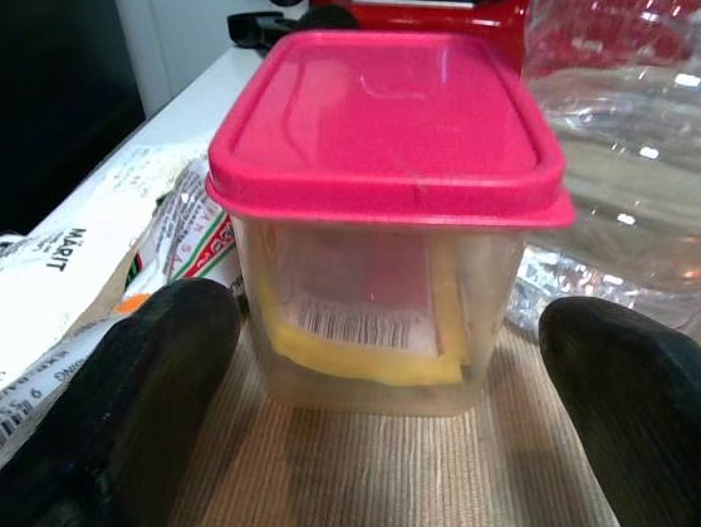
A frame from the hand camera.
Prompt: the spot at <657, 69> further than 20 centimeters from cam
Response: no

